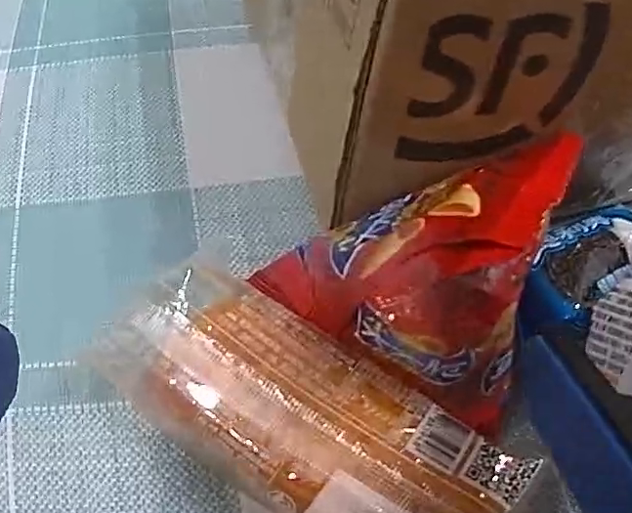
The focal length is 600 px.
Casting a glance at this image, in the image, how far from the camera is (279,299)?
21.1cm

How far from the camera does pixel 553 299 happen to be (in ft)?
0.650

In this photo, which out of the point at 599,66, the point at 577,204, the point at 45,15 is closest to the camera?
the point at 599,66

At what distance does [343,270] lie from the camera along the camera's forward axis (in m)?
0.170

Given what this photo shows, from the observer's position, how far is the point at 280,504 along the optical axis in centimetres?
16.0

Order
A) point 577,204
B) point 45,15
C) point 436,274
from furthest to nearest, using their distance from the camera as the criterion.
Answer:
1. point 45,15
2. point 577,204
3. point 436,274

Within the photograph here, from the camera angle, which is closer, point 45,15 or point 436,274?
point 436,274

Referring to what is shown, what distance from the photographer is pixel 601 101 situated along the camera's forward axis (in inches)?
7.42

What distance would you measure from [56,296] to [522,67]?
0.185 metres

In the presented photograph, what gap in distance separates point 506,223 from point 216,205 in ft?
0.450

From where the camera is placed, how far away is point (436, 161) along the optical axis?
197 millimetres

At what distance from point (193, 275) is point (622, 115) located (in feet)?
0.535

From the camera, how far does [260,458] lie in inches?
6.28

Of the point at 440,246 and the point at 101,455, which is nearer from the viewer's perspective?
the point at 440,246

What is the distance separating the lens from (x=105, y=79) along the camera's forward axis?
28.2 centimetres

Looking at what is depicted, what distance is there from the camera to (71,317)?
214mm

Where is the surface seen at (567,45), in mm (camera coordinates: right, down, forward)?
(78, -61, 163)

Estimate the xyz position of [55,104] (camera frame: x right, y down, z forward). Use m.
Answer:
(-0.129, -0.073, 0.271)

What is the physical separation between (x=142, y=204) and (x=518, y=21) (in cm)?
16.6

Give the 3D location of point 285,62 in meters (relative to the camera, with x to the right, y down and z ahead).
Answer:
(-0.013, -0.084, 0.251)

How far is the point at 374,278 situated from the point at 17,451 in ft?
0.448

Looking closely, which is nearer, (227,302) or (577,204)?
(227,302)

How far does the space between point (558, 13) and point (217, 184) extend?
0.517 feet
